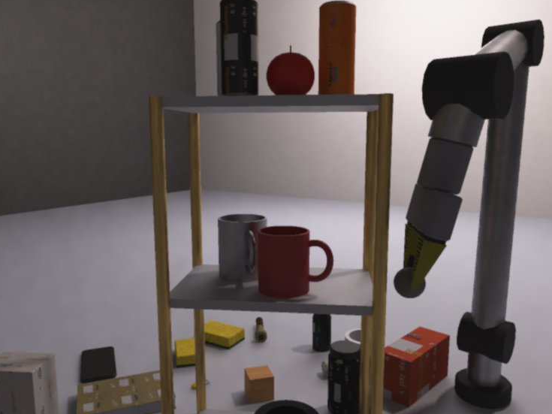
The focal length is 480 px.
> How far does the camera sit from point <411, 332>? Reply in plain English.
In this image, the depth of point <411, 332> is roughly 105.6cm.
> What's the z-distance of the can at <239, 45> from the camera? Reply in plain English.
From the viewpoint of this photo, the can at <239, 45> is 64.5cm away.
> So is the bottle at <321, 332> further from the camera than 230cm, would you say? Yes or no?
no
